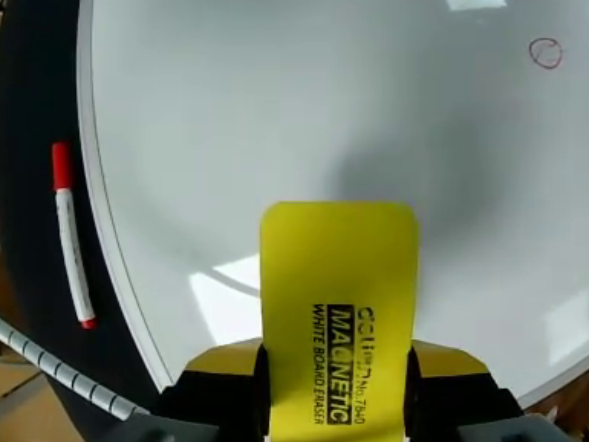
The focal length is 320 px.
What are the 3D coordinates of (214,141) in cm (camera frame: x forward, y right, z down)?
(19.1, -5.0, -4.8)

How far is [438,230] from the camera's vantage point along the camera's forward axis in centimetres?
18.1

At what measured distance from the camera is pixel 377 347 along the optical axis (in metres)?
0.087

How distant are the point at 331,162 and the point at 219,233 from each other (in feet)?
0.261

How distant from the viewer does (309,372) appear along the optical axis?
0.293 feet

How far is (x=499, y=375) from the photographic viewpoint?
0.183 meters

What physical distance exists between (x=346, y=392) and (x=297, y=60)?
0.588ft

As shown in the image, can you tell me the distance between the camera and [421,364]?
79 mm

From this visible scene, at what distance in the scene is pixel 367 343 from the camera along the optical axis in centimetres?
8.7

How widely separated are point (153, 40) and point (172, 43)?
0.70 inches

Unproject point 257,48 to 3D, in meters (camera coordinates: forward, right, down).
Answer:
(0.185, -0.026, -0.109)

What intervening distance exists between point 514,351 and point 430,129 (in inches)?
6.73

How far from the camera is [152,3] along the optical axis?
0.191 meters

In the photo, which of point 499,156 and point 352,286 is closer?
point 352,286

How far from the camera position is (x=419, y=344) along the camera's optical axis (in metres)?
0.091

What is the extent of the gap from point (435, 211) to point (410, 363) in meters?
0.117

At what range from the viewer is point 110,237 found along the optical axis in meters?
0.204

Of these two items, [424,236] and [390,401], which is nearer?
[390,401]

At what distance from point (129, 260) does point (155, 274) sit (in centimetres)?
2.3

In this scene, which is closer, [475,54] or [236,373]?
[236,373]

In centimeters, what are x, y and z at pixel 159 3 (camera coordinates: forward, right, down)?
(19.0, -11.0, -16.2)
